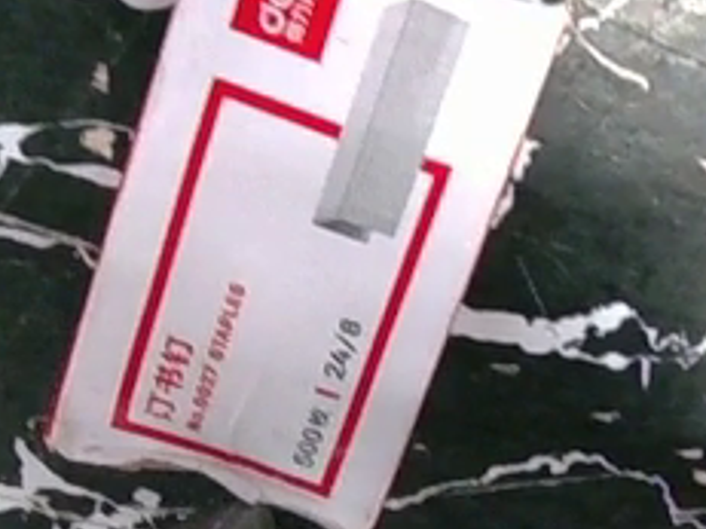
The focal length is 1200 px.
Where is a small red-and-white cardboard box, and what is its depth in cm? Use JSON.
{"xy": [346, 81], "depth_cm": 12.6}
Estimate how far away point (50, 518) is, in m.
0.152
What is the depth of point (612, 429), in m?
0.152
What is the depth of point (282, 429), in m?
0.138
